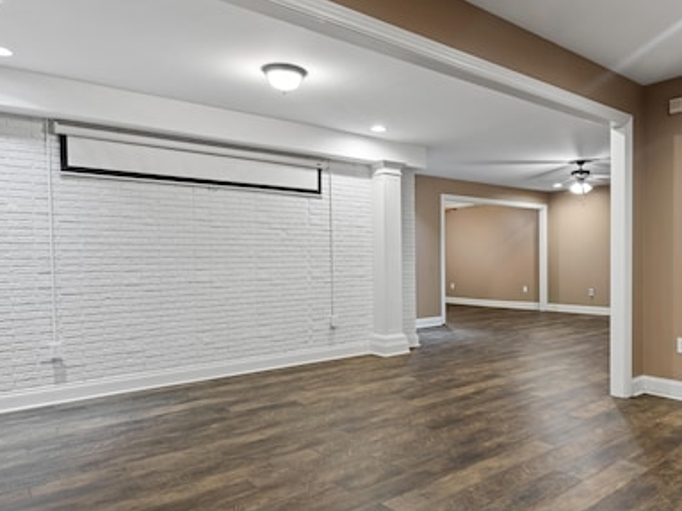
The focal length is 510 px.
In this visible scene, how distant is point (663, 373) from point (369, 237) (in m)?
3.64

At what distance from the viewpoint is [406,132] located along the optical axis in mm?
5693

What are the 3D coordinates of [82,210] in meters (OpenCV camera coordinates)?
(-2.10, -0.37, 4.77)

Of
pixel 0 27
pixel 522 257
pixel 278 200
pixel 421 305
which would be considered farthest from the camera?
pixel 522 257

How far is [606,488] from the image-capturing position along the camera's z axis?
2344 millimetres

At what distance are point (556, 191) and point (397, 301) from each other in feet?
18.7

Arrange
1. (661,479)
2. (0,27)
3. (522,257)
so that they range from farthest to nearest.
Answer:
(522,257) → (0,27) → (661,479)

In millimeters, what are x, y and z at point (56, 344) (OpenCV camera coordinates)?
(-2253, 733, 4633)

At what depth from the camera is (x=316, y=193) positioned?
19.5 ft

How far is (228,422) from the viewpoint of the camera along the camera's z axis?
12.6 feet

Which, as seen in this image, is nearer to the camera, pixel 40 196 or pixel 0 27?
pixel 0 27

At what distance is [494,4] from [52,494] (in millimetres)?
3484

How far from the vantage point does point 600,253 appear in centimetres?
919

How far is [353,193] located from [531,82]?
132 inches

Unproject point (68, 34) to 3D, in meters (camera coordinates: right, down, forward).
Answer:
(-1.62, -1.35, 3.53)

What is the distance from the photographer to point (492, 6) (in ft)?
9.38

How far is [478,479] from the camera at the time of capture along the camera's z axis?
2575 mm

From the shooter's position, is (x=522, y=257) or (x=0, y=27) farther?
(x=522, y=257)

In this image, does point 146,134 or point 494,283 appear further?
point 494,283

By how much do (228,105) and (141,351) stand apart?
2374 millimetres

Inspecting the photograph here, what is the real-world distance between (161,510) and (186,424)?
4.35 ft

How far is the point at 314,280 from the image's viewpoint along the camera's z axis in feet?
19.6

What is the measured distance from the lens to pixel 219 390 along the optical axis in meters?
4.79
